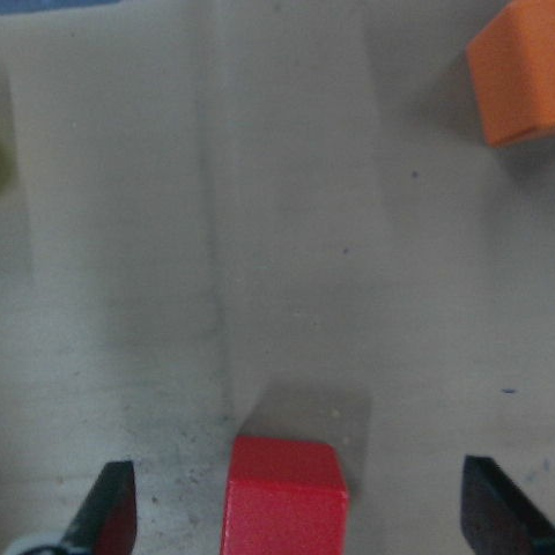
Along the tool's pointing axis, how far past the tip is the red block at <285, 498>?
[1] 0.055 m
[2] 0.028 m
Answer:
1
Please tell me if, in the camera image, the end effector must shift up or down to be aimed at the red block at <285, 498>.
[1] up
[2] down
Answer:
2
